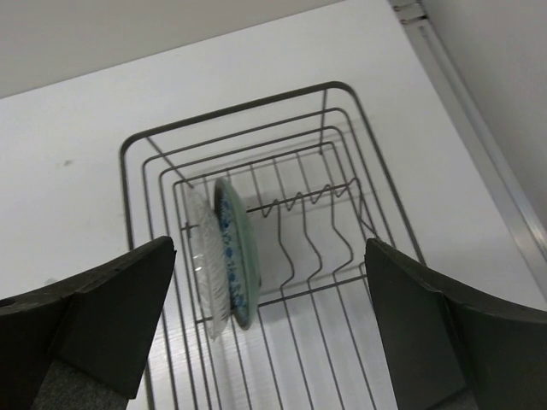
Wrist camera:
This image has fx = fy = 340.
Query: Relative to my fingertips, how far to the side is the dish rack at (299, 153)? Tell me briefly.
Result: 2.8 cm to the right, more or less.
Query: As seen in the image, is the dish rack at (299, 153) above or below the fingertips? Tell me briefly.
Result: The dish rack at (299, 153) appears above the fingertips in the image.
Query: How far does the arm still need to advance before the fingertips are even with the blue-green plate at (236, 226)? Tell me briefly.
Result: Looks like 8.3 cm.
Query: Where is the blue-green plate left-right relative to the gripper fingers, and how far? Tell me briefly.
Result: I'd say 3.2 cm to the left.
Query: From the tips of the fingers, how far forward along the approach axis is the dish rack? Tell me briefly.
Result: Approx. 25.5 cm.
